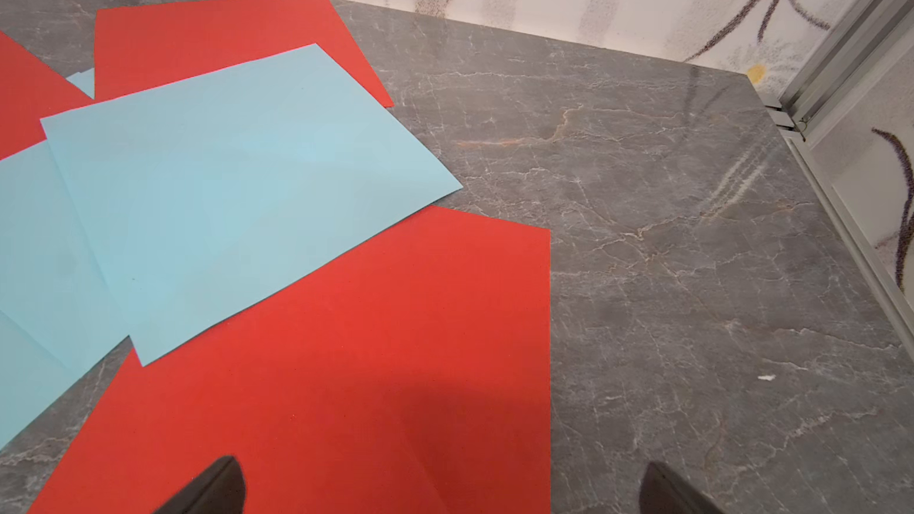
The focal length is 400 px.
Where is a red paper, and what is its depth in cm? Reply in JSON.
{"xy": [411, 336], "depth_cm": 20.0}
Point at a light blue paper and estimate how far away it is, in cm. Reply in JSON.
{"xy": [231, 174], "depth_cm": 25.2}
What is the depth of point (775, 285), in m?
0.24
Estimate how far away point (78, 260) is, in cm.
20.7
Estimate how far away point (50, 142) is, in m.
0.25
